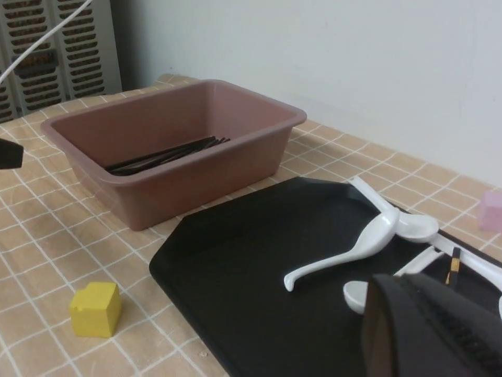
**The tray seen at column 241, row 261: which way does the yellow cube seen at column 96, row 309 have to move to get there, right or left?**
Right.

**With the gripper camera view in mind, would the yellow cube seen at column 96, row 309 be wider than 3 centimeters? True or false?**
True.

